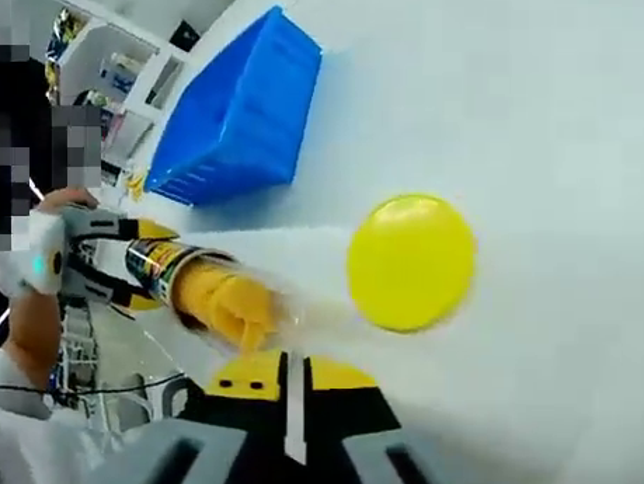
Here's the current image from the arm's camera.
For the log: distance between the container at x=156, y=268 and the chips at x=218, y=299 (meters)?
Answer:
0.10
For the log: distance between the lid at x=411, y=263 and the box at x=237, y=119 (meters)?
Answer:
0.15
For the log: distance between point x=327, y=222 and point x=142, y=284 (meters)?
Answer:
0.20
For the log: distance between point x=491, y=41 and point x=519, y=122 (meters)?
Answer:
0.07
